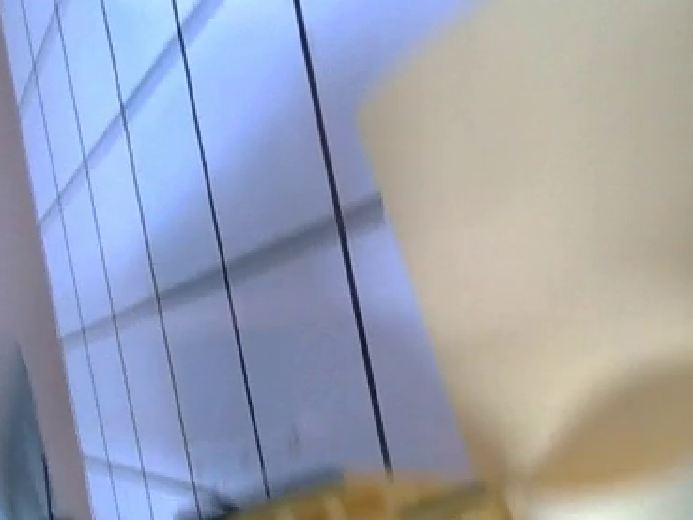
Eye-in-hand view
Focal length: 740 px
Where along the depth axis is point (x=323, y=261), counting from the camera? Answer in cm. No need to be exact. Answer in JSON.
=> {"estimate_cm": 24}
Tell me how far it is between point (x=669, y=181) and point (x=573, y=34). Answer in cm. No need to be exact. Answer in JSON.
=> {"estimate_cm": 4}
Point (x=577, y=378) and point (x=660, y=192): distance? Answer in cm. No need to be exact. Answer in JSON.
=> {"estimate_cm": 4}
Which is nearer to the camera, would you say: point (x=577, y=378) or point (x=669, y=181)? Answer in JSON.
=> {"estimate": "point (x=669, y=181)"}
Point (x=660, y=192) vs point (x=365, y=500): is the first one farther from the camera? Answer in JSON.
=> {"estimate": false}
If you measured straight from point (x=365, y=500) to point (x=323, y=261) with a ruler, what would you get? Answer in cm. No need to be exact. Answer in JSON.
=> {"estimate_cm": 9}
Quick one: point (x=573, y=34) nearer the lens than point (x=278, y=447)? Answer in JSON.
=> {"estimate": true}
